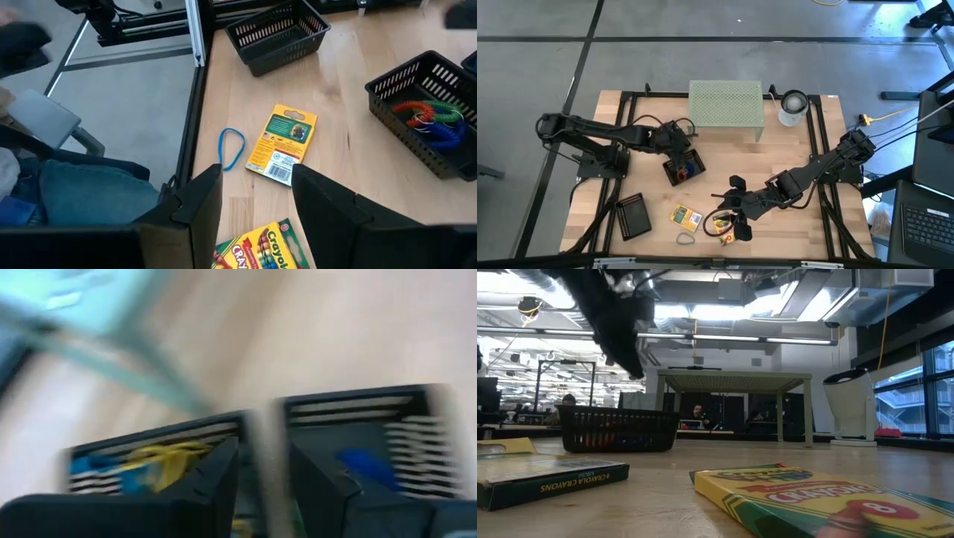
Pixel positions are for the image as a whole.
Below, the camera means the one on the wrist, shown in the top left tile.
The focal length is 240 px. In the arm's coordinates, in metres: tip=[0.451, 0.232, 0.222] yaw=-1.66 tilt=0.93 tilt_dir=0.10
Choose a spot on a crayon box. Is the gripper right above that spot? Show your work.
Crayon box: pixel (257, 249)
Spot straight below the gripper: (289, 240)
Offset right in the image ~ -0.038 m
Offset up in the image ~ -0.010 m
Image right, in the arm's axes = (cos(yaw), sin(yaw)) = (cos(-1.66), sin(-1.66)) = (-0.089, -0.996)
Image up, in the arm's axes = (-sin(yaw), cos(yaw)) = (0.996, -0.089)
Move = offset right * image right + offset up * image up = -0.038 * (-0.089, -0.996) + (-0.010) * (0.996, -0.089) = (-0.007, 0.039) m
New position = tip + move = (0.451, 0.232) + (-0.007, 0.039) = (0.444, 0.271) m
Length of the move = sqrt((-0.007)**2 + 0.039**2) = 0.040 m
Lined up (within 0.02 m)? 0.040 >= 0.02, so no
